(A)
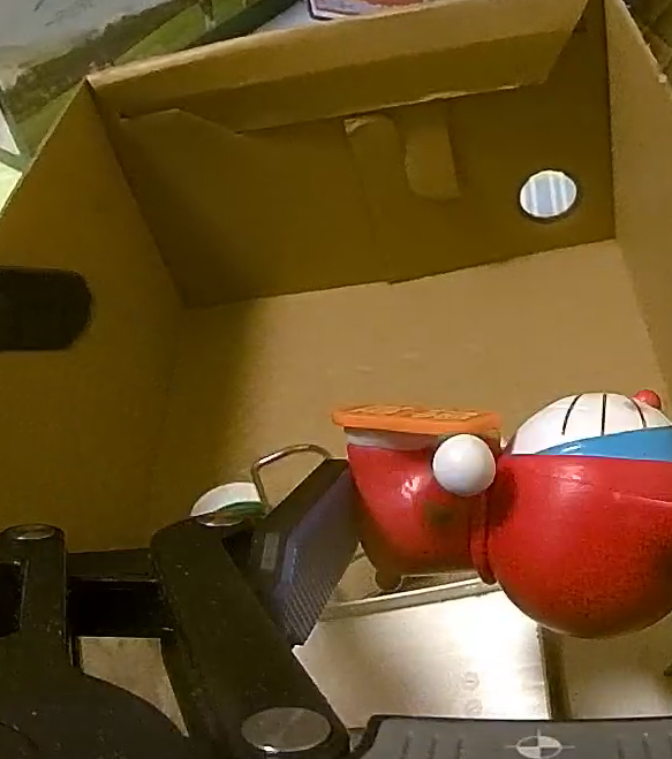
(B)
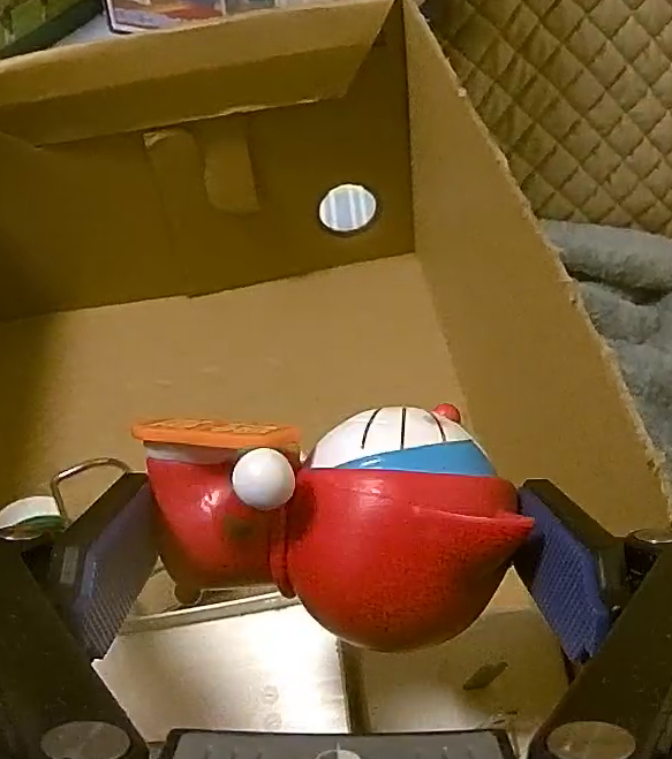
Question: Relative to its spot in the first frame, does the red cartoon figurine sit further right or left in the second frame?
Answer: left

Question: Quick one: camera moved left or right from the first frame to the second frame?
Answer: right

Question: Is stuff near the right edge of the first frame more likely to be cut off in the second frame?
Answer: no

